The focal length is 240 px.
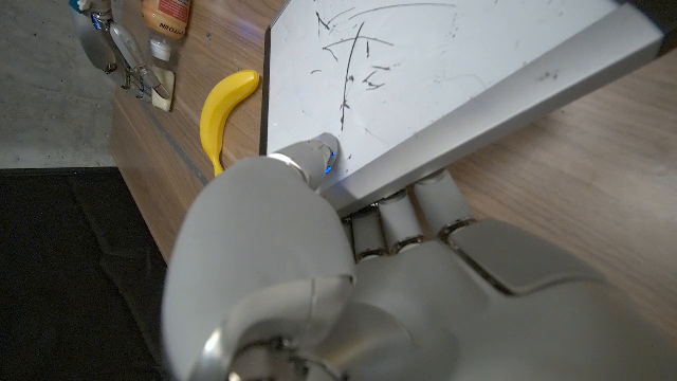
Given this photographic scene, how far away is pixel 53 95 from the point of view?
658mm

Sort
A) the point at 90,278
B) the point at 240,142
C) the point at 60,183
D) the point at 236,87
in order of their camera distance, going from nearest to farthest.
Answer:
1. the point at 236,87
2. the point at 240,142
3. the point at 90,278
4. the point at 60,183

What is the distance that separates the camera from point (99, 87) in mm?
714

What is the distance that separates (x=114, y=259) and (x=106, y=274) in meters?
0.042

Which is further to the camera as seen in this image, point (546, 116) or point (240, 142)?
point (240, 142)

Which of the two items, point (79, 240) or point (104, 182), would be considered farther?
point (104, 182)

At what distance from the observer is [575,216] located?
0.509ft

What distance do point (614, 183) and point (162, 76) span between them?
2.188ft

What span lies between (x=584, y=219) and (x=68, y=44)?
1.068 meters

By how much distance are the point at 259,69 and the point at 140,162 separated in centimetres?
51.8

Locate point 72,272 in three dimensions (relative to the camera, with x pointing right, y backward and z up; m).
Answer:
(-0.535, -0.483, -0.142)

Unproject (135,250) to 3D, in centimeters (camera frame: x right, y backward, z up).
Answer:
(-48.4, -57.8, -12.0)

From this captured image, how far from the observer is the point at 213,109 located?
0.361 meters

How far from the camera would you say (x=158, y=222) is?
580 millimetres

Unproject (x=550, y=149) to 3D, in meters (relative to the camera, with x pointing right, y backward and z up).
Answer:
(0.148, -0.161, 0.030)

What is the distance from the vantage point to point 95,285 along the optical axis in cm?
48.1

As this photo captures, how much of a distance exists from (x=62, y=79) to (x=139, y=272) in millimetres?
566

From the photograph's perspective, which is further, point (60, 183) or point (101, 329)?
point (60, 183)

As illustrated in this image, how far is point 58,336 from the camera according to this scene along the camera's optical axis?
0.394 metres

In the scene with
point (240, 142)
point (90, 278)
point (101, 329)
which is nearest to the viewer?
point (240, 142)

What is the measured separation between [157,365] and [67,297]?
21.8 centimetres

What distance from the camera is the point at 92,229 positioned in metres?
0.580

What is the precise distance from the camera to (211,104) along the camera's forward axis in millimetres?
361
